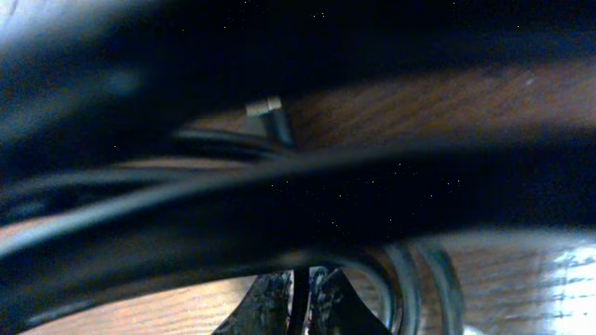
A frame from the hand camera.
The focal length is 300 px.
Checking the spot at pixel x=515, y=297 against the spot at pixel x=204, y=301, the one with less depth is the spot at pixel x=515, y=297.
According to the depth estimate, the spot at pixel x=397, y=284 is 0.082 m from the camera.
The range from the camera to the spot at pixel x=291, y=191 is 0.088 m.
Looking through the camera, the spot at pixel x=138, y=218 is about 0.101 m away.
